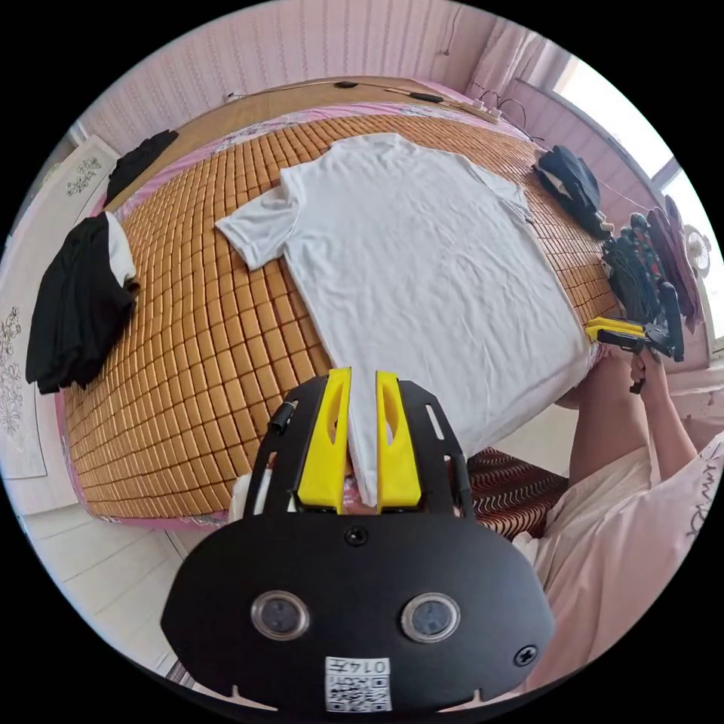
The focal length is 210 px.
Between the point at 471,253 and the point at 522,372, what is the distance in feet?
0.688

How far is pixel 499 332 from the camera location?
28.1 cm

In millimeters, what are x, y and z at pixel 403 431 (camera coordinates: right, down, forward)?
(15, 25, 82)

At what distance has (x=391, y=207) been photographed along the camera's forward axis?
12.01 inches

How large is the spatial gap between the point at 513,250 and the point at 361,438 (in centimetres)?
42.3

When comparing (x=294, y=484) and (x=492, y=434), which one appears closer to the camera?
(x=294, y=484)

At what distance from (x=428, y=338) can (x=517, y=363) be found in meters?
0.152

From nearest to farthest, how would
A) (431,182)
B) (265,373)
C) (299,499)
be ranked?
(299,499)
(265,373)
(431,182)

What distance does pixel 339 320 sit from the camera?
270mm

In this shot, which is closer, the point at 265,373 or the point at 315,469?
the point at 315,469

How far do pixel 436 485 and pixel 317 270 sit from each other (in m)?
0.294

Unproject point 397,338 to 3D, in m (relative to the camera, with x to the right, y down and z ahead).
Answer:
(0.040, -0.040, 0.272)

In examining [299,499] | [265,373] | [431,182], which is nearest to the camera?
[299,499]

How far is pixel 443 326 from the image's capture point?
27.8 cm

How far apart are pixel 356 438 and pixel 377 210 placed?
362 millimetres

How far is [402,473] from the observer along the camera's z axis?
2.64 inches

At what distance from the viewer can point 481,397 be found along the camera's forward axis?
26.7 cm

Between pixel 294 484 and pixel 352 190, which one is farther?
pixel 352 190

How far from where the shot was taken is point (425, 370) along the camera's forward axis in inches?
10.56

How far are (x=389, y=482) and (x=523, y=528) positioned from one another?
42.6cm

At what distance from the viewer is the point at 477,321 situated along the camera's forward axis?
0.923 feet

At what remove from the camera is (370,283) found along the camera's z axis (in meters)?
0.280

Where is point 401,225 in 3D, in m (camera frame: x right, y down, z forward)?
(0.058, -0.235, 0.300)
